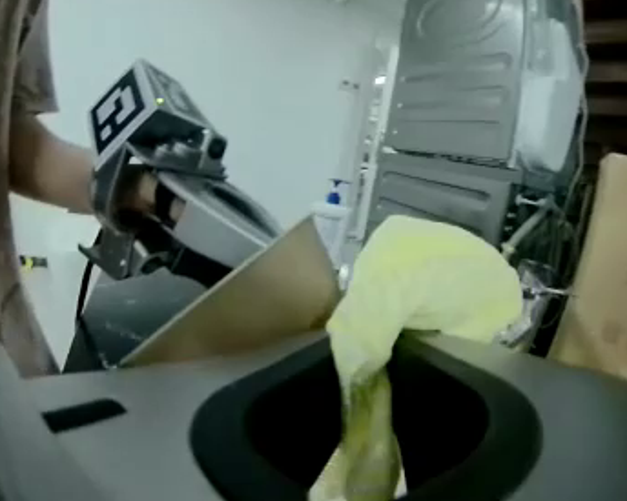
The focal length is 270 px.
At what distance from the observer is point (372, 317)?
0.100 meters

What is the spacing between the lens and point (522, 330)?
0.238 m

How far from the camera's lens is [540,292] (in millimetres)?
238

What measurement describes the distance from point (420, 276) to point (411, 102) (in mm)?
832

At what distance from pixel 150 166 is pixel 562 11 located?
42.23 inches

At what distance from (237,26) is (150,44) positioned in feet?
2.115

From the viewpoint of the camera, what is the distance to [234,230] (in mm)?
164

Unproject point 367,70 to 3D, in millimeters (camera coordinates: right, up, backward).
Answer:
(452, 1659, -2144)

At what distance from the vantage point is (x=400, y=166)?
0.815 meters

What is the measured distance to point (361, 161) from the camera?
97.92 inches

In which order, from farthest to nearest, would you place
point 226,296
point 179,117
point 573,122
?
point 573,122 > point 179,117 > point 226,296

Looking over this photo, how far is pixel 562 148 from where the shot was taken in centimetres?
51.7

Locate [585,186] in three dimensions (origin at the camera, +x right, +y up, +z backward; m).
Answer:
(1.872, 0.345, -1.298)

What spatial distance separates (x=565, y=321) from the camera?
26.3 cm

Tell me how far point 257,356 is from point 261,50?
2.305m

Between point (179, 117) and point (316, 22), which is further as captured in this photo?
point (316, 22)

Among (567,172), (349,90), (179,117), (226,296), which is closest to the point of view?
(226,296)

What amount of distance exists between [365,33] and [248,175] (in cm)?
168.8

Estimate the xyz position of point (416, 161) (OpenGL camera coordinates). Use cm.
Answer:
(30.7, 26.3, -75.1)

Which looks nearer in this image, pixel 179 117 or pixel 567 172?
pixel 179 117

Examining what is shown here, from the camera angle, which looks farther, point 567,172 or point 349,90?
point 349,90

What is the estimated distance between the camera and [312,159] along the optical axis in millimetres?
2282

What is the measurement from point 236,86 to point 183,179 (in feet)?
6.743
